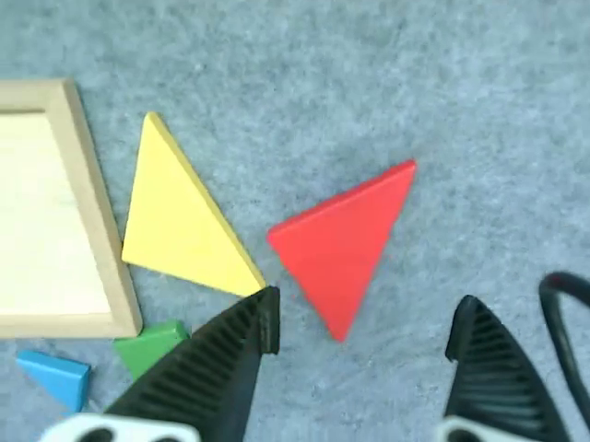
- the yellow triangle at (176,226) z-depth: 172 millimetres
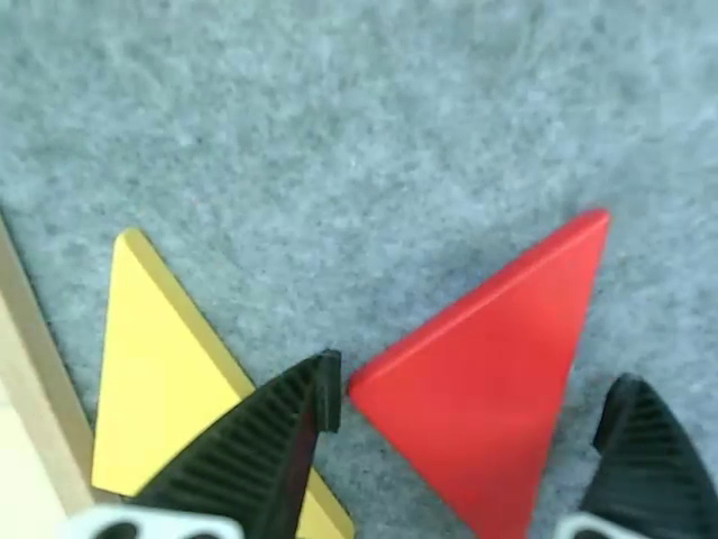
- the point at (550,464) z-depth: 128 millimetres
